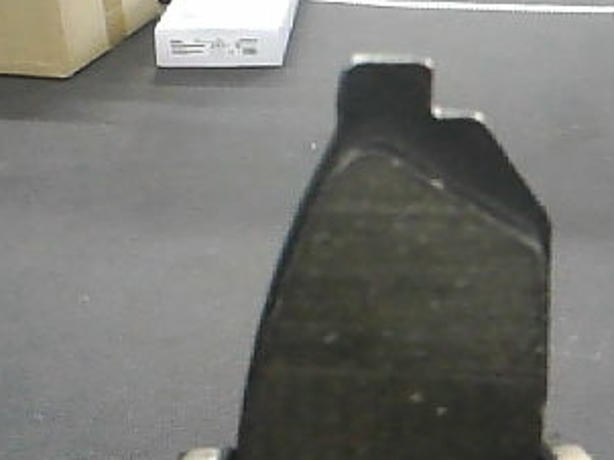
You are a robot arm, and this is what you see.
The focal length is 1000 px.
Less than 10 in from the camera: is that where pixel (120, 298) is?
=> No
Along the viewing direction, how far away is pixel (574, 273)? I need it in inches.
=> 27.4 in
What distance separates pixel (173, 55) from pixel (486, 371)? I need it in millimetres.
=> 1024 mm
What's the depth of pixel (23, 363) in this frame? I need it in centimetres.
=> 63.4 cm
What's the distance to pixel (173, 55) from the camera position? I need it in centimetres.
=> 110.6 cm
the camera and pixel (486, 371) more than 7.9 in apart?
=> No
